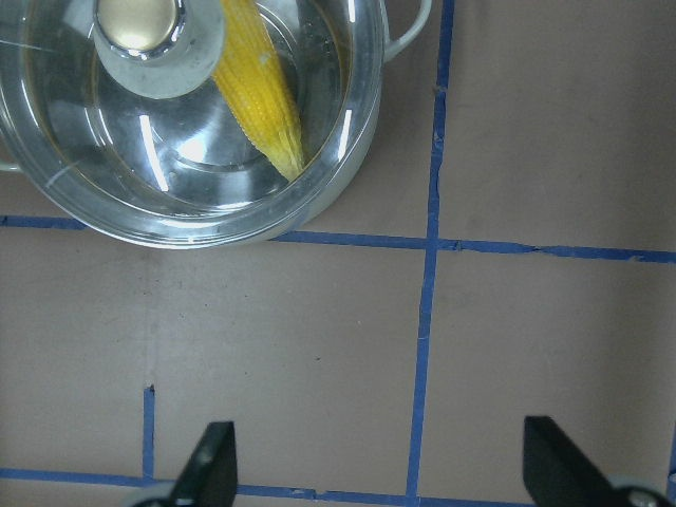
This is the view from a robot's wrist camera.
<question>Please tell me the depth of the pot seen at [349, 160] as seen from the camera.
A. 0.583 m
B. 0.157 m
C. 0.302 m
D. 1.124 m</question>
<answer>C</answer>
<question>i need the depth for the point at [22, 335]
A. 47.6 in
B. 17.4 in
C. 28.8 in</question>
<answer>B</answer>
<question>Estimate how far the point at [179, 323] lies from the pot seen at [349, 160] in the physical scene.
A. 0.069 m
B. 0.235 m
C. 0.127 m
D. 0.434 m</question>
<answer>B</answer>
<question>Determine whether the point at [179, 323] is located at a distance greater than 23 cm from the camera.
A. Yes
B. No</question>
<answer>A</answer>
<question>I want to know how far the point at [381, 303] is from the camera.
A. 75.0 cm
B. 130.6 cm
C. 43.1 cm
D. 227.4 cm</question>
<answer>C</answer>
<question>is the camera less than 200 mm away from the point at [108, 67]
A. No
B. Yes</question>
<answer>A</answer>
